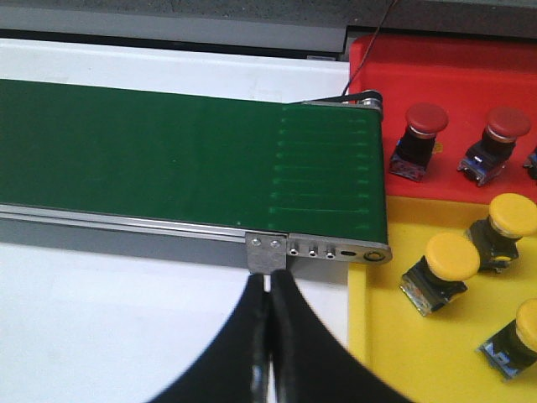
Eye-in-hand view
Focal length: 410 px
[request] What's the as-the-crow-flies distance from the yellow button at (451, 256) to the red button at (428, 117)? Use a full sentence.
[reply] The distance from the yellow button at (451, 256) to the red button at (428, 117) is 14.1 centimeters.
[request] Any idea how wide the red button at (428, 117) is? Use a full sentence.
[reply] To grasp the red button at (428, 117), the gripper must open about 3.6 centimeters.
[request] Next, the distance between the red tray at (468, 77) and the yellow tray at (425, 357). Use a full sentence.
[reply] The actual distance between the red tray at (468, 77) and the yellow tray at (425, 357) is close to 36.2 centimeters.
